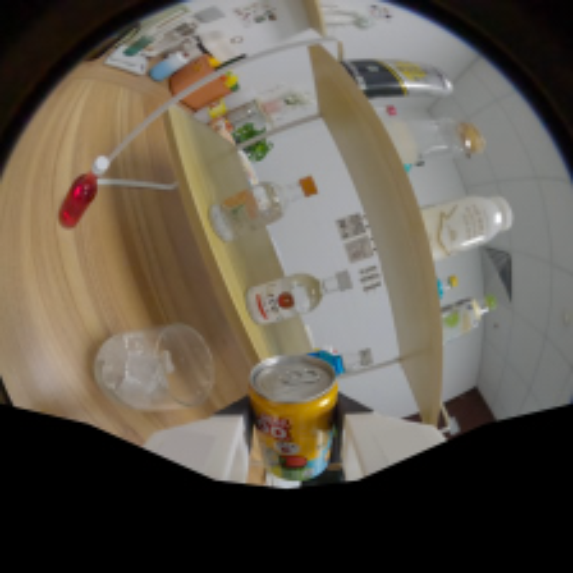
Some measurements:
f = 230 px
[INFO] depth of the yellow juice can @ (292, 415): 9.1 cm
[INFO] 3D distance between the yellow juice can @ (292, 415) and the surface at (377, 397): 277.9 cm
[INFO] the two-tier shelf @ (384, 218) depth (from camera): 21.9 cm
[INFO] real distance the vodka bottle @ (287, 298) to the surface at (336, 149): 199.3 cm
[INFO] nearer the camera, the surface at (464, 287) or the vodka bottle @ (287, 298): the vodka bottle @ (287, 298)
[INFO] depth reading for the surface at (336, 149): 168.6 cm
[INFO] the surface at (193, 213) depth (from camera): 17.3 cm
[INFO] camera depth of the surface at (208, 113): 51.0 cm
